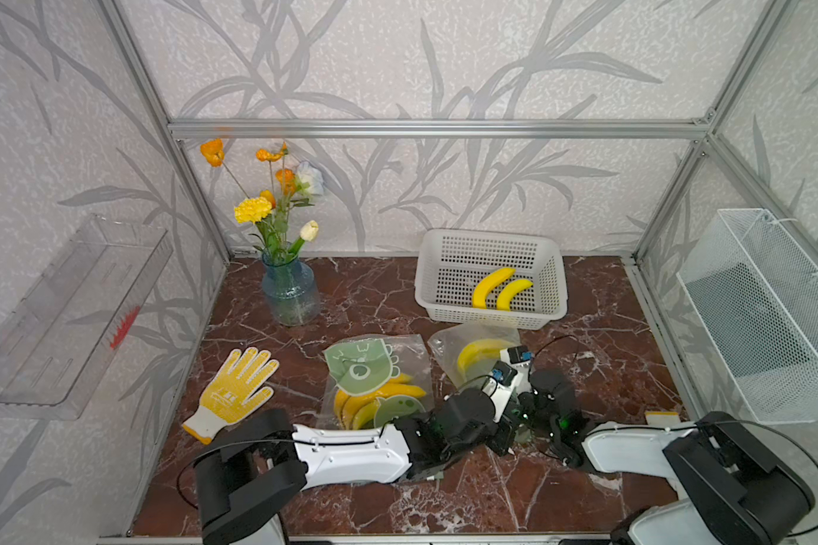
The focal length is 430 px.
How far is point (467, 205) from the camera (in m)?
1.154
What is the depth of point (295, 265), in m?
0.967
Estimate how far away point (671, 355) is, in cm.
107.9
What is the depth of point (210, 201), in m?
1.113
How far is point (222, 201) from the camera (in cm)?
112.7
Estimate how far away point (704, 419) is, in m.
0.502
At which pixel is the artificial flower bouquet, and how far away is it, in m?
(269, 212), 0.881 m
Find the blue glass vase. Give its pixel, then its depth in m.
(290, 291), 1.002 m
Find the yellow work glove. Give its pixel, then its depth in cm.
(238, 390), 95.8 cm
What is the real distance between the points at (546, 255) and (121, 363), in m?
0.991
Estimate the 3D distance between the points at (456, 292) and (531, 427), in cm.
44.8
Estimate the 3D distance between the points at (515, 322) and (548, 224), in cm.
34.1
